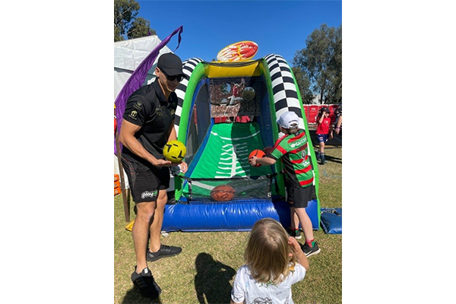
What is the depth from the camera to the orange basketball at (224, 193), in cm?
294.3
